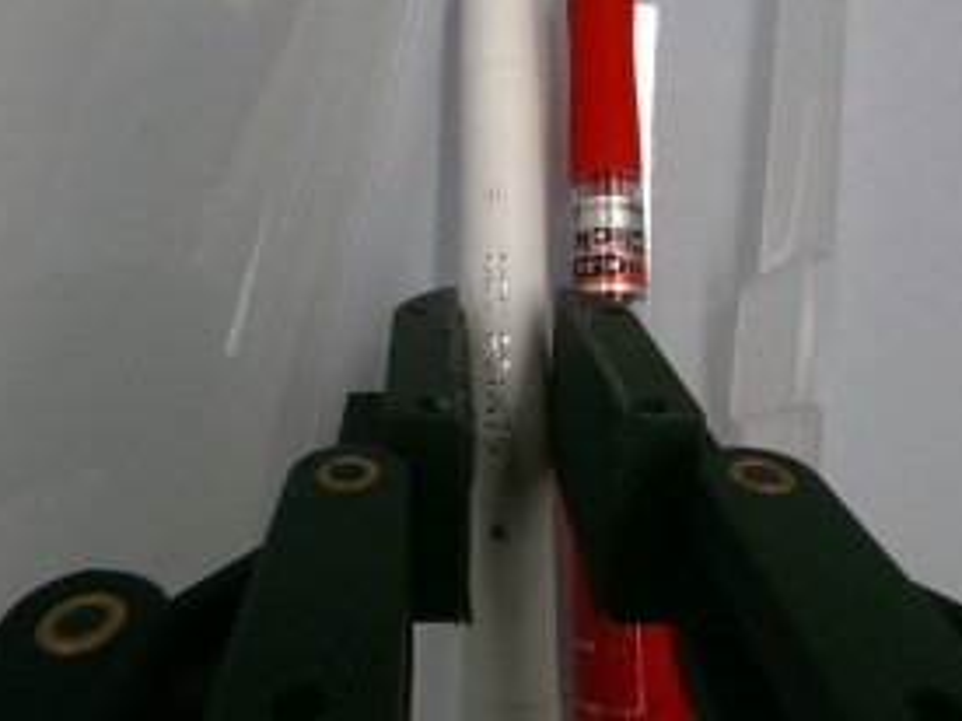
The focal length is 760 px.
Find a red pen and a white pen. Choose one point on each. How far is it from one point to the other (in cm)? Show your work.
Red pen: pixel (627, 687), depth ≈ 9.0 cm
White pen: pixel (508, 670), depth ≈ 8.6 cm
Offset in the image plane ≈ 1.5 cm
Depth offset = 9.0 − 8.6 = 0.4 cm
Distance = √(offset in the image plane² + depth offset²) = √(1.5² + 0.4²) = 1.6 cm
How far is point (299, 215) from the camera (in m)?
0.128
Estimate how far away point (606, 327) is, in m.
0.086
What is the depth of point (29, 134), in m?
0.130
